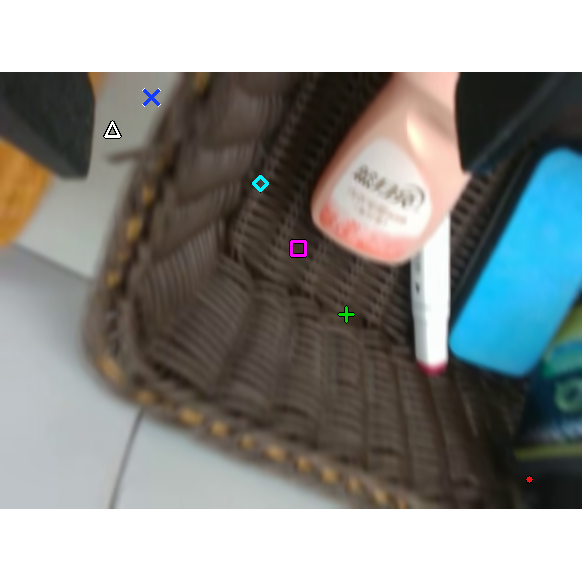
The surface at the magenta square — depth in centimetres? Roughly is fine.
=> 27cm
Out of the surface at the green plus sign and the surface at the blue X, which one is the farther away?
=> the surface at the green plus sign
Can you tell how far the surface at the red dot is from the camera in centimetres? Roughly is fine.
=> 21cm
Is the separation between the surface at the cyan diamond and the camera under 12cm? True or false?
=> false
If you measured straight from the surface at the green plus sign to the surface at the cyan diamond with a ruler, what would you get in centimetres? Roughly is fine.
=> 10cm
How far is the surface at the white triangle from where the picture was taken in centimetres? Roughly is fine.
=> 24cm
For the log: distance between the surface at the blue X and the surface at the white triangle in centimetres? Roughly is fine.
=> 3cm
